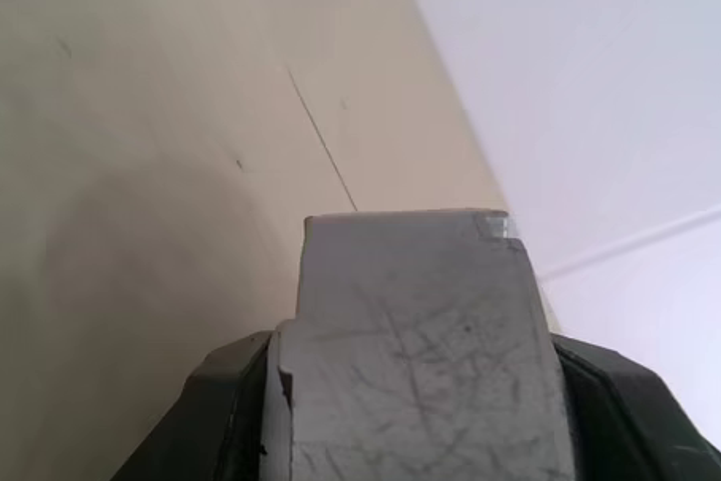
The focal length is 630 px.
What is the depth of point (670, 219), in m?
0.607
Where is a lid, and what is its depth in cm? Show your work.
Location: (415, 445)
Edge pixels: (290, 448), (571, 436)
Size in the image = sqrt((571 - 290)^2 + (448 - 436)^2) = 281 px
Real size: about 3.0 cm
Depth = focal length * real size / size in the image = 630 * 3.0 / 281 = 6.7 cm
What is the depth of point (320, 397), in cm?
7.0
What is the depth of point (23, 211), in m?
0.107
